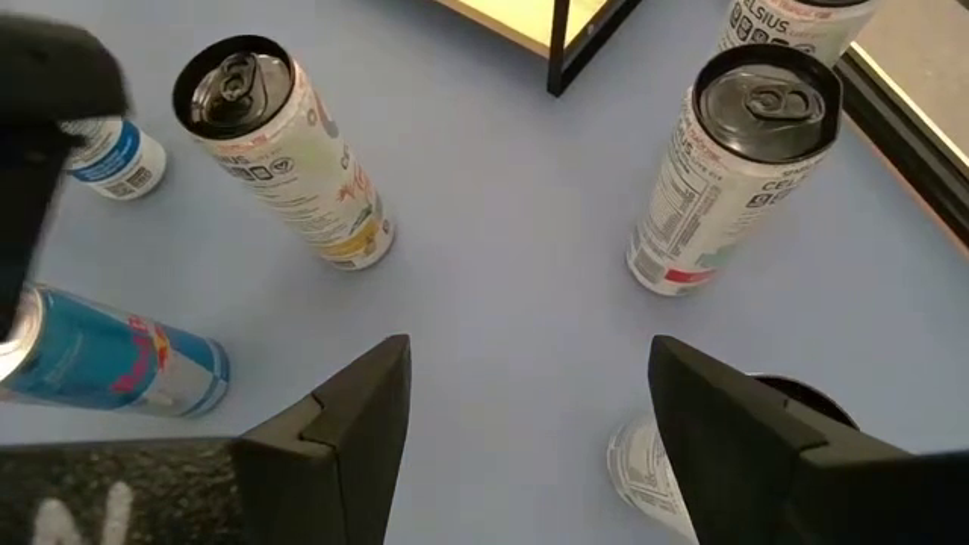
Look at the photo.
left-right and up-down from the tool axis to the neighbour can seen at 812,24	122 millimeters right, 80 millimeters up
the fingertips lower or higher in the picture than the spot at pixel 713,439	Higher
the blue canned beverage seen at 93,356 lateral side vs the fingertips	Left
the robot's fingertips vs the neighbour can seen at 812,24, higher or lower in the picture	Lower
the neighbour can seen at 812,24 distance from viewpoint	202 millimeters
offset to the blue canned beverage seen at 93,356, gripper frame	188 millimeters left, 56 millimeters down, 95 millimeters forward
